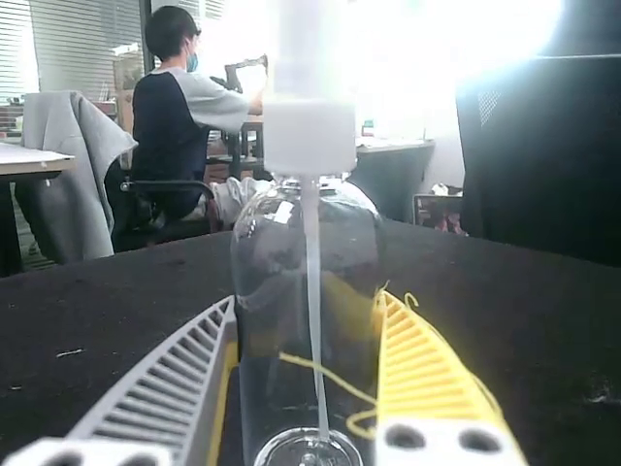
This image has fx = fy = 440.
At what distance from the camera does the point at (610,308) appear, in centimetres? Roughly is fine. 27
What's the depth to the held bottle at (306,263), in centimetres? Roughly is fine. 10
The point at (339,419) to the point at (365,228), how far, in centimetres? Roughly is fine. 5
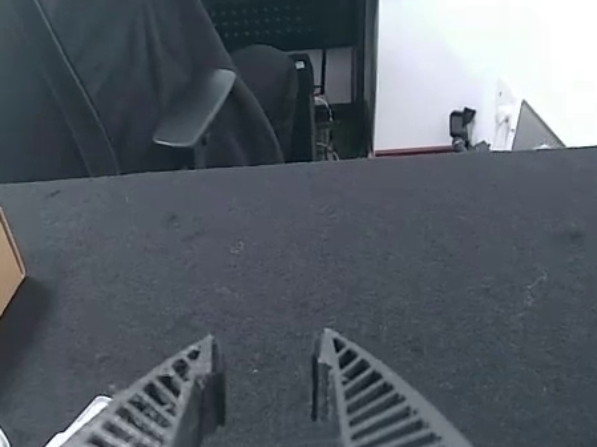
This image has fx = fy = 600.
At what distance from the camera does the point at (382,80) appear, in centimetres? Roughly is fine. 147
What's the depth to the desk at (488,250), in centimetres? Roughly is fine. 35
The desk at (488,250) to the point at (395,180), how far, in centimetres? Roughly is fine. 9
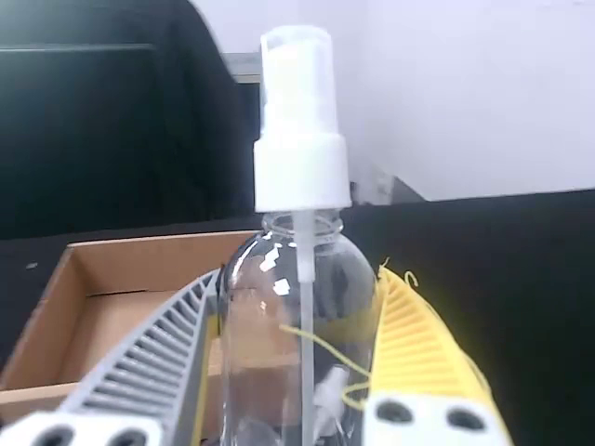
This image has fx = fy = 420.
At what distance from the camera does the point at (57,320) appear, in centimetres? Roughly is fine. 30
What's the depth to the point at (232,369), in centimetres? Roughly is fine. 11
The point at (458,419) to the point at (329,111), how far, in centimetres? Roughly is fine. 7
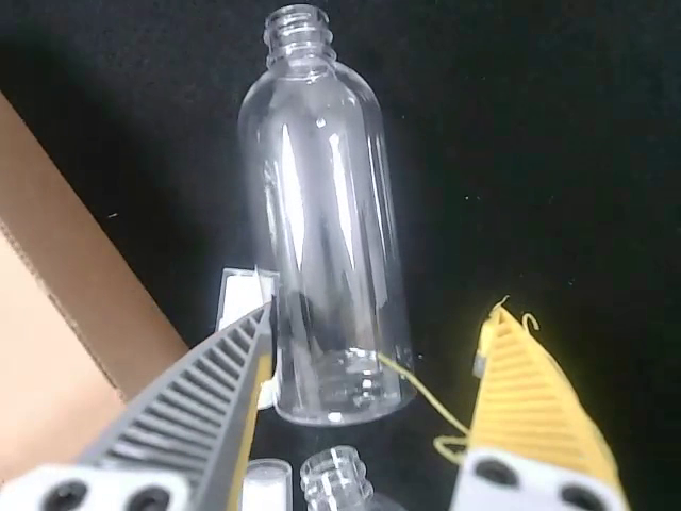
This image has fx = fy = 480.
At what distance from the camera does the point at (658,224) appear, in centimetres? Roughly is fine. 15
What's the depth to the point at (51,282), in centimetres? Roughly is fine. 13
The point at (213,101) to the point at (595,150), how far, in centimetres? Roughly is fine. 13
